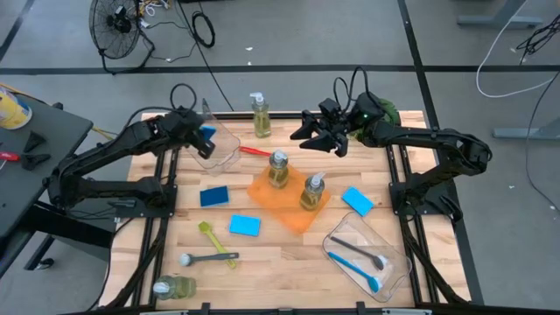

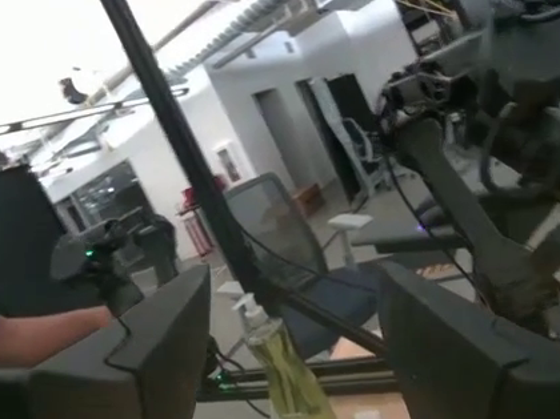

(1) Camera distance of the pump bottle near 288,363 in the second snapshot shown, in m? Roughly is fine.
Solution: approximately 0.6 m
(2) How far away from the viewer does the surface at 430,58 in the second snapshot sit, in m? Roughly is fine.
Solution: approximately 0.4 m
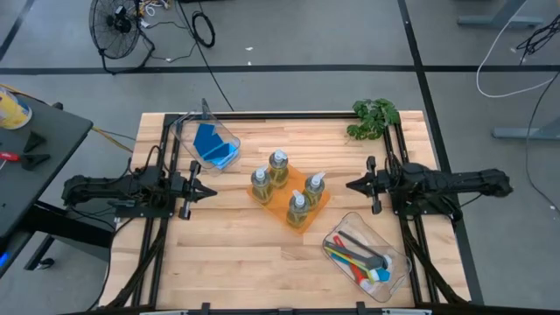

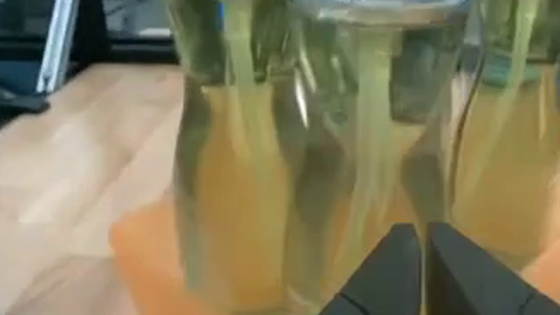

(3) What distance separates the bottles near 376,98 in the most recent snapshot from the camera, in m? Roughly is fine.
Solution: approximately 0.2 m
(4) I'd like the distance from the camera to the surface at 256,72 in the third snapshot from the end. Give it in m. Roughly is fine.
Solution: approximately 6.0 m
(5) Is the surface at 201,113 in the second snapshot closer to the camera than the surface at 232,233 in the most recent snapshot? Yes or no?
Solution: no
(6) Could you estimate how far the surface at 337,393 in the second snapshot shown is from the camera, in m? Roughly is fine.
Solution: approximately 0.7 m
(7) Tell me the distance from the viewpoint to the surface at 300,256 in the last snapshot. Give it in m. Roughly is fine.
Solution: approximately 0.2 m
